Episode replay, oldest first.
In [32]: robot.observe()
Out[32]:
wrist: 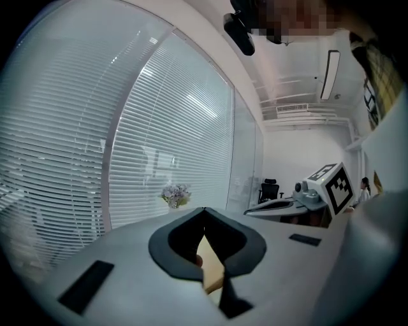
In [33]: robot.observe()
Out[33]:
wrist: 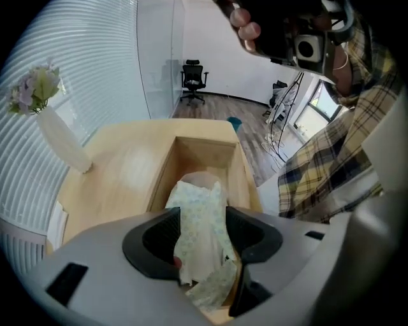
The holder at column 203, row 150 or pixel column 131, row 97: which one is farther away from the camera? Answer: pixel column 131, row 97
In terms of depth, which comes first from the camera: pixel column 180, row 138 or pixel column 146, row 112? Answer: pixel column 180, row 138
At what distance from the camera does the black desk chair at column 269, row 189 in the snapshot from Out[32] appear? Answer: 7.4ft
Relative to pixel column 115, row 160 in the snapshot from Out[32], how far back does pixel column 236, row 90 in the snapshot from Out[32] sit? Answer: 2.8ft
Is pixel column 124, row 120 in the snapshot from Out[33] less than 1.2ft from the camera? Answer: no
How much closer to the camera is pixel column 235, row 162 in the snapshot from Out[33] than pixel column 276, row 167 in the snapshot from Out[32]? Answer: 7.3ft
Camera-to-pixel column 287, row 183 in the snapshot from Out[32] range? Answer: 7.0ft
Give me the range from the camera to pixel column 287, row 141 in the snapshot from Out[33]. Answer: 5.2ft
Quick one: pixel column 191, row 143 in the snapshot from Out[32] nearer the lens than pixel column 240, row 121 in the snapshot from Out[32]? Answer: yes
